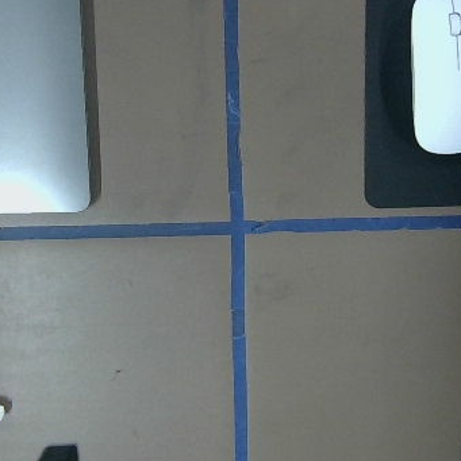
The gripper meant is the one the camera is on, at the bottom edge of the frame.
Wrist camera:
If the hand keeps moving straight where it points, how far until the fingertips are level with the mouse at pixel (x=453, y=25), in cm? 28.0
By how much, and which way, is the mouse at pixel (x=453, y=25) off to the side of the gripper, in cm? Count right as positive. +14.3
